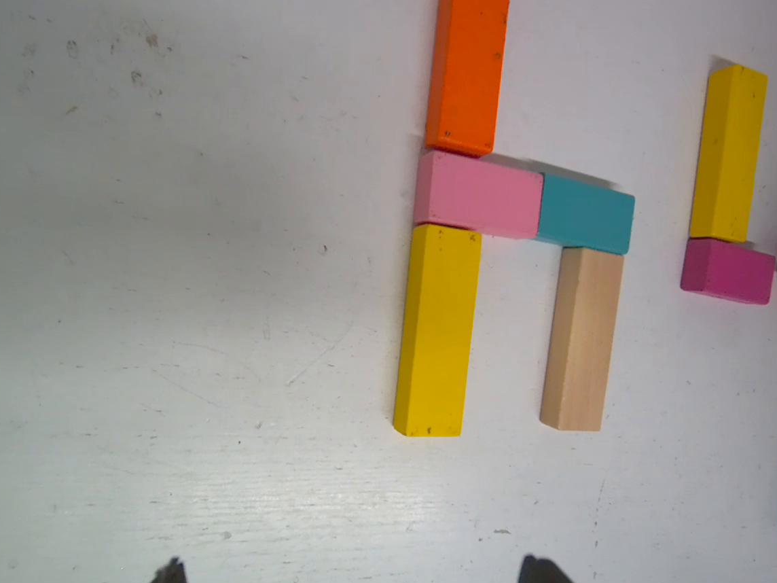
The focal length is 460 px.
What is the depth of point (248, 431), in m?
0.20
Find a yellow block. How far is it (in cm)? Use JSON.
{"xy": [431, 372], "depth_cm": 20.6}
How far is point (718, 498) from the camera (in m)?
0.30
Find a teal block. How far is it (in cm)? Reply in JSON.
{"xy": [585, 216], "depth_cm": 22.5}
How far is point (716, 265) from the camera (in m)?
0.26
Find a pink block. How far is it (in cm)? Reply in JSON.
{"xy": [476, 196], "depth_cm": 20.3}
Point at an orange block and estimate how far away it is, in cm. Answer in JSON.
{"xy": [467, 37], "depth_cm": 19.7}
